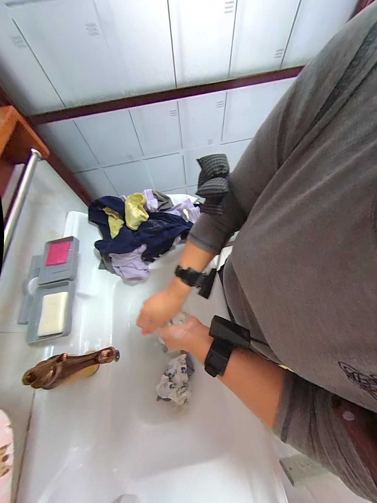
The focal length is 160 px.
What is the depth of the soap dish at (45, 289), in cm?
42.3
